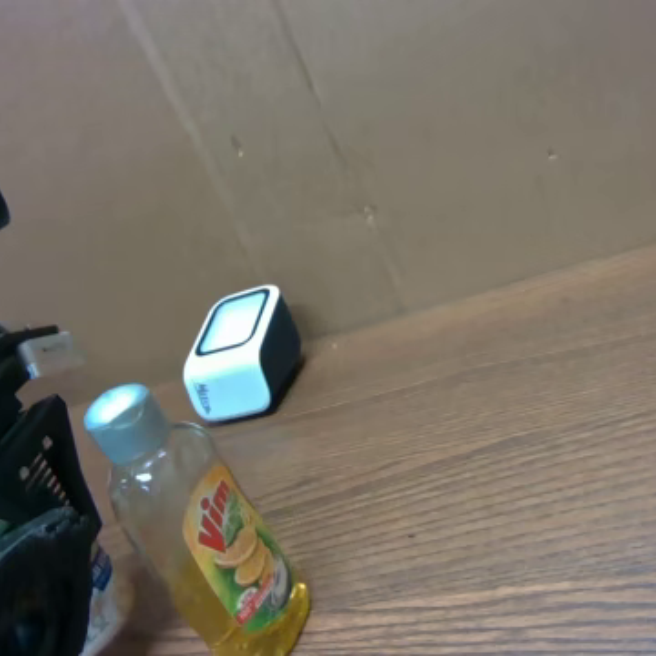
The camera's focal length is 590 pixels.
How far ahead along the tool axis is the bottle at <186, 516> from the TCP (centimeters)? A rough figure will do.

14 centimeters

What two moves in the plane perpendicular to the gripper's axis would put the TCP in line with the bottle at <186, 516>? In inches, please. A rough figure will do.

left: 4 inches, down: 5 inches

